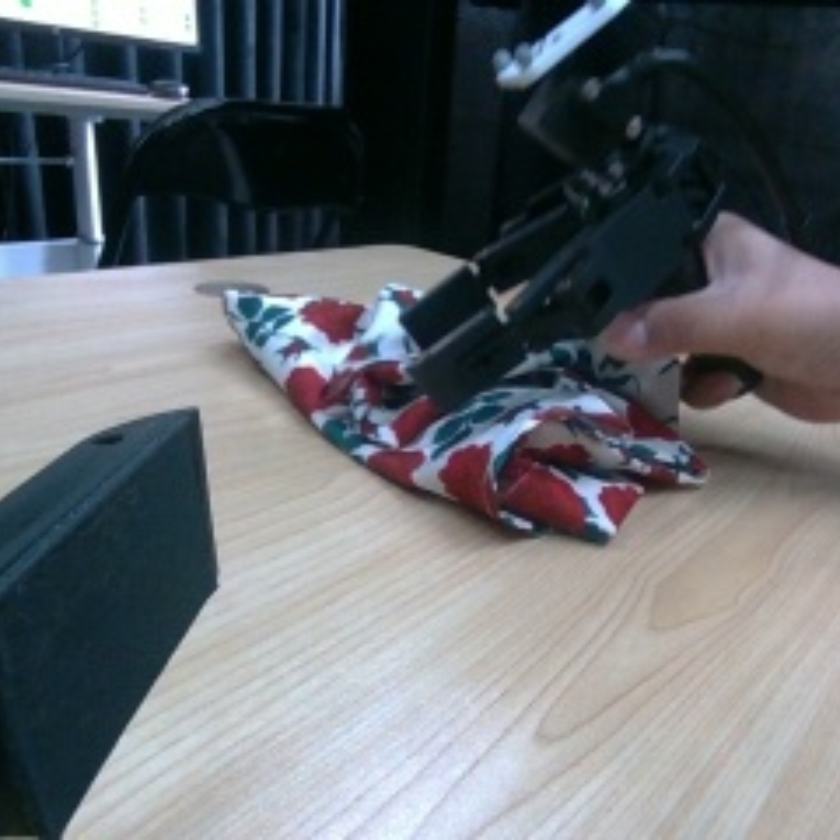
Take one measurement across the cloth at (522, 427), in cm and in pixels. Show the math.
True span ~ 22.1 cm
Edges: (246, 348), (704, 479)
Span in pixels = sqrt((704 - 246)**2 + (479 - 348)**2) = 476 px
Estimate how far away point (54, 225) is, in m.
1.780
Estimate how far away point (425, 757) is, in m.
0.169
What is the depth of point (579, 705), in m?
0.189
